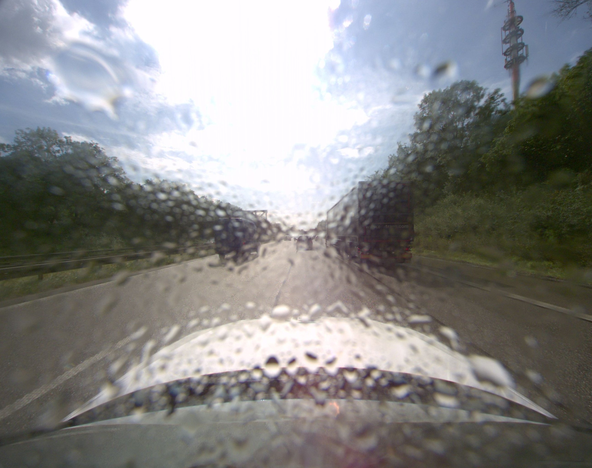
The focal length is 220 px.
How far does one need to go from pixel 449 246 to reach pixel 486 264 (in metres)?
6.41

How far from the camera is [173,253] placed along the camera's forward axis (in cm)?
1342

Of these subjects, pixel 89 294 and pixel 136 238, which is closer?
pixel 89 294

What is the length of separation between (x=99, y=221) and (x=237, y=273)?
48.8m

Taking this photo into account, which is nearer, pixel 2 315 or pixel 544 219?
pixel 2 315

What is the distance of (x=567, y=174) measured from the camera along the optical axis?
40.9 feet

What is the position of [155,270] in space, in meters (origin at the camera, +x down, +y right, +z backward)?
(1.74, -6.76, -10.38)

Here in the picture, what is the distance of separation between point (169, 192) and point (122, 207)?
10.1 meters

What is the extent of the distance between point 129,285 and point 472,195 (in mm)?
29054

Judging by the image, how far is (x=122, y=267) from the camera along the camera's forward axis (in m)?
9.43

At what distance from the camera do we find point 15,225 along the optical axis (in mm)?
30029

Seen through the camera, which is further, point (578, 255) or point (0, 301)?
point (578, 255)

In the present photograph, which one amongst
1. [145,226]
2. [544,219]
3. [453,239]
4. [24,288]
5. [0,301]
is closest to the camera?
[0,301]

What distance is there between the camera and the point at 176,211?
185ft

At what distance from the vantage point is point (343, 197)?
14.2 m

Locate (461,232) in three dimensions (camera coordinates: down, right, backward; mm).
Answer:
(21, 12174, -16707)

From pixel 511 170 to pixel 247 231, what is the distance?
19.4 m

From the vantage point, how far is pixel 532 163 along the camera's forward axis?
18460mm

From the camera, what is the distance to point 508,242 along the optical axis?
38.7 feet

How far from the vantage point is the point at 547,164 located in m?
18.1

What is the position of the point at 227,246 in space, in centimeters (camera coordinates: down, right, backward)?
(77, -418, -1275)

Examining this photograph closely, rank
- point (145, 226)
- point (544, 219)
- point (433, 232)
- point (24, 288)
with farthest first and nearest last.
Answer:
point (145, 226) > point (433, 232) > point (544, 219) > point (24, 288)

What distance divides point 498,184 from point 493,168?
415 cm
